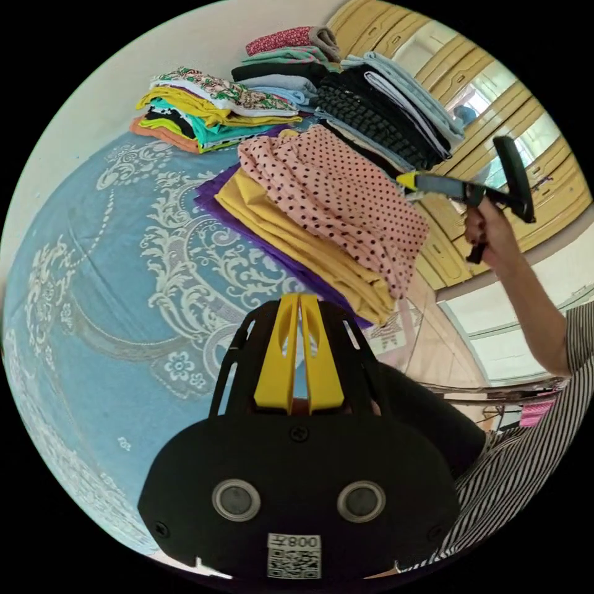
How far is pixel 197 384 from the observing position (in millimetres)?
237

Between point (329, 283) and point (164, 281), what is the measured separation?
0.29m

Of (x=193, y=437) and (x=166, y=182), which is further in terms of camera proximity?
(x=166, y=182)

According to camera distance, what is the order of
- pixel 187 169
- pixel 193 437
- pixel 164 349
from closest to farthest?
pixel 193 437, pixel 164 349, pixel 187 169

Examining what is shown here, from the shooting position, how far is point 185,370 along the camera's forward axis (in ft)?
0.77

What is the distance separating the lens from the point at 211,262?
278mm

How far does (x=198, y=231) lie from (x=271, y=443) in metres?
0.35

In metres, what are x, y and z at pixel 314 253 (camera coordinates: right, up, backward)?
(0.022, 0.081, -0.278)

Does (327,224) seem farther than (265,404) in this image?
Yes

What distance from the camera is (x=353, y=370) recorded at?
0.242 feet

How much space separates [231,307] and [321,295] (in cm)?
15.6

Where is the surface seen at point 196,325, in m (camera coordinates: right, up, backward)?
(-0.170, -0.036, -0.254)

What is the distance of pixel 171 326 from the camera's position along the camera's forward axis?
0.24m

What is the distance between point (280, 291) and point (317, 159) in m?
0.30

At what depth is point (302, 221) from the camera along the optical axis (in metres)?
0.28

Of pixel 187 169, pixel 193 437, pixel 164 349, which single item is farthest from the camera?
pixel 187 169

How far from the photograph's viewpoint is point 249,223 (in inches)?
11.13

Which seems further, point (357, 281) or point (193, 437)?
point (357, 281)

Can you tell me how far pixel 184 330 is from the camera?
0.808 ft

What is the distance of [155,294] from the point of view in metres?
0.24

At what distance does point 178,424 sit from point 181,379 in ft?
0.29

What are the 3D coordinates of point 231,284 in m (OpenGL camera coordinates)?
(-0.118, 0.030, -0.281)

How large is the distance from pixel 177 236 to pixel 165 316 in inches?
5.90
